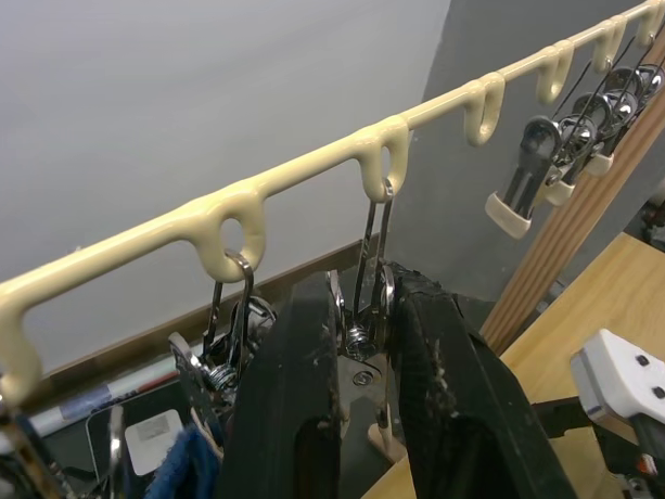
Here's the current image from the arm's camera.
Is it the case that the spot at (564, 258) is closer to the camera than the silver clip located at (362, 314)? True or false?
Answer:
false
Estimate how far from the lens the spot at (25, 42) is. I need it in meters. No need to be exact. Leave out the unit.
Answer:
0.50
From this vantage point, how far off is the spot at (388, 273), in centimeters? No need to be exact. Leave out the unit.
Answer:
10
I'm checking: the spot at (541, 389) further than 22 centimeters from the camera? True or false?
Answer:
true
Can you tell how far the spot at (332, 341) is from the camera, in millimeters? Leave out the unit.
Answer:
72
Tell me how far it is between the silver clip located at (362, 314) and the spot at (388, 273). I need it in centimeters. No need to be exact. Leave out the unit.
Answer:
1
